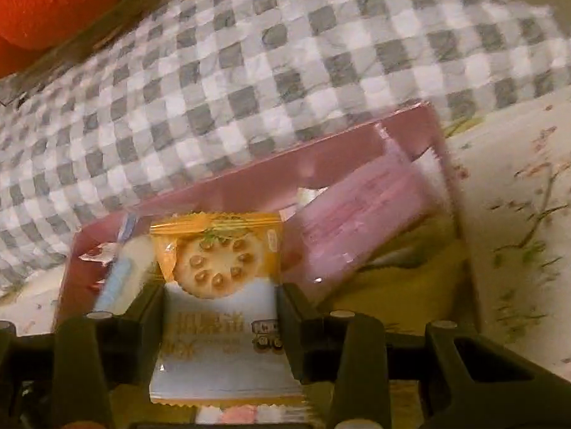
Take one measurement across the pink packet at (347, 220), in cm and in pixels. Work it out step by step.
Real size: about 3.6 cm
Edge pixels: (323, 191), (373, 252)
Size in the image = sqrt((373 - 323)^2 + (252 - 191)^2) = 79 px
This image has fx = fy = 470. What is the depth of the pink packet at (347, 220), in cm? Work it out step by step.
Depth = focal length * real size / size in the image = 470 * 3.6 / 79 = 21.4 cm
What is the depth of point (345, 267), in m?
0.193
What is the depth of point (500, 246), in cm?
19.5
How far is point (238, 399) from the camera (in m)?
0.124
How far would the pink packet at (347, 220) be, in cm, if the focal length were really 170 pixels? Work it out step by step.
Depth = focal length * real size / size in the image = 170 * 3.6 / 79 = 7.7 cm
